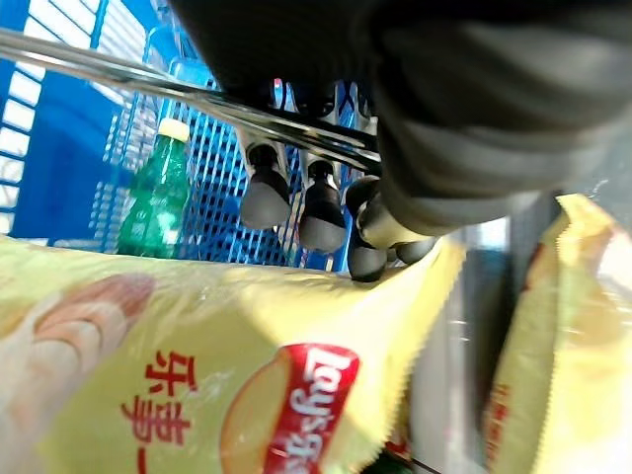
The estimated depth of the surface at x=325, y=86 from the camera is 10.4 cm.
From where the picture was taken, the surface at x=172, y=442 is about 10.3 cm away.
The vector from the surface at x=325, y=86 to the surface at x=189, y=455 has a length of 13.1 cm.
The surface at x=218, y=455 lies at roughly 10.1 cm from the camera.
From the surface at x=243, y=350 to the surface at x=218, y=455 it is 3.4 cm.
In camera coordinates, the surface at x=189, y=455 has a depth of 10.3 cm.
